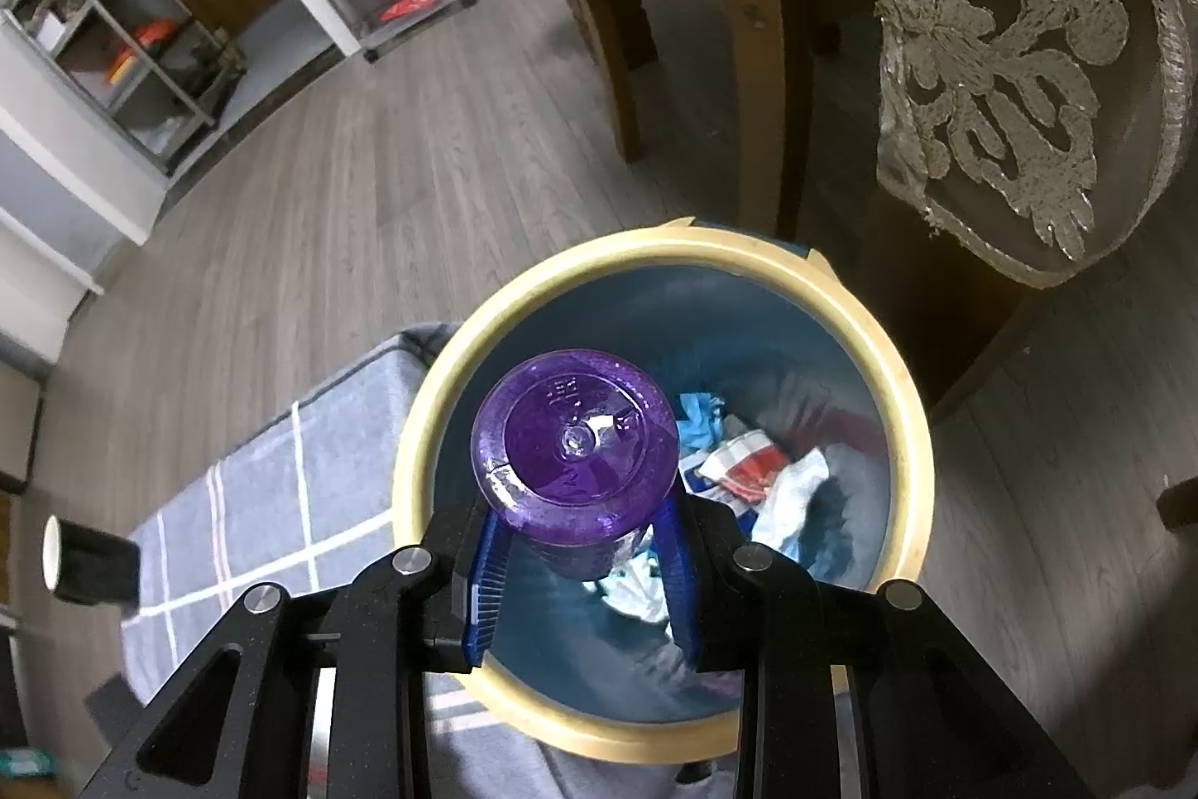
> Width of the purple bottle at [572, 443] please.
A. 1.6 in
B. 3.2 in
A
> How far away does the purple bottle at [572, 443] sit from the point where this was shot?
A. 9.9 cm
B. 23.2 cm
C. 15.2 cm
A
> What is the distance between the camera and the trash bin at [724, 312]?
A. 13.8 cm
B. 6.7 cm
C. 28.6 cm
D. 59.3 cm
C
